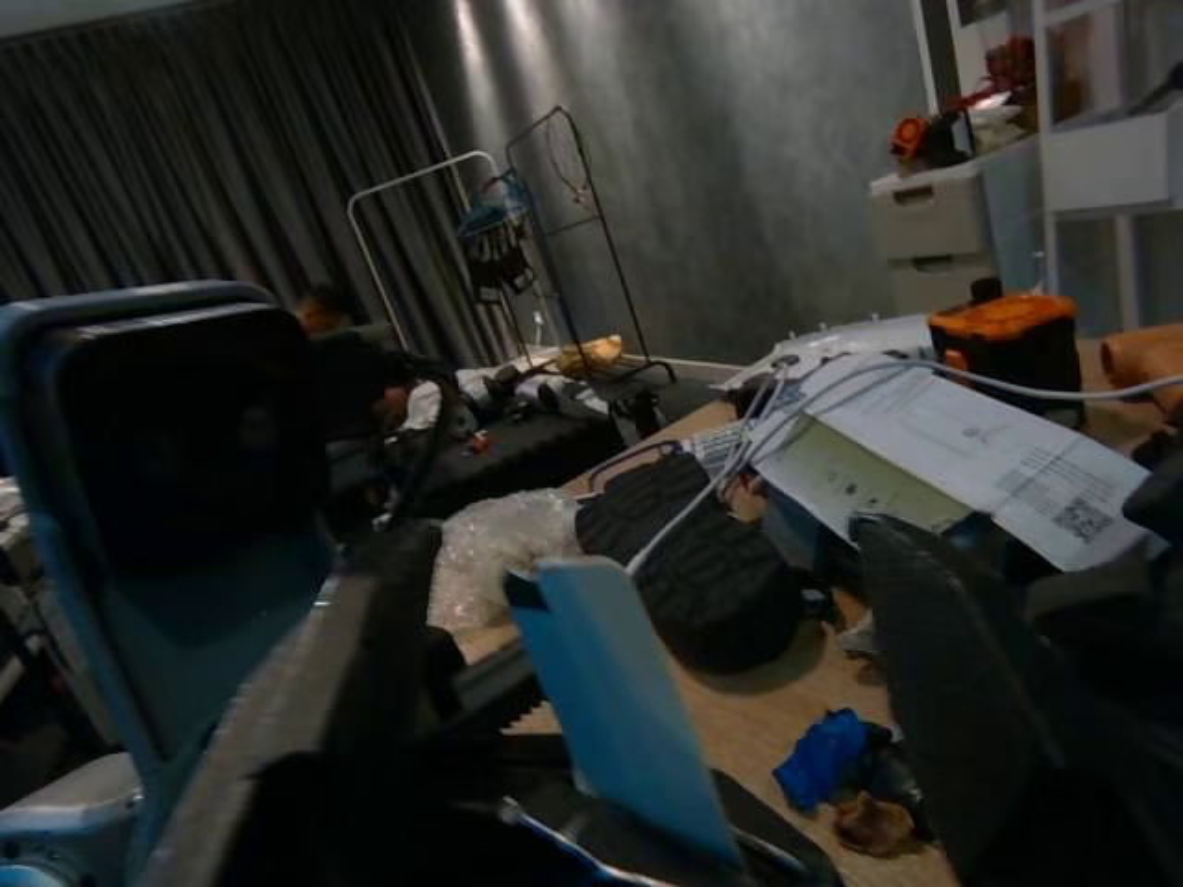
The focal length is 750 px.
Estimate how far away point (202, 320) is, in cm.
12.1
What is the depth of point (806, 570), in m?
0.462
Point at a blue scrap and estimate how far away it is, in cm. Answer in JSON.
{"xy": [832, 747], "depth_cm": 31.3}
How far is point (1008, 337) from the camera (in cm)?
48.2
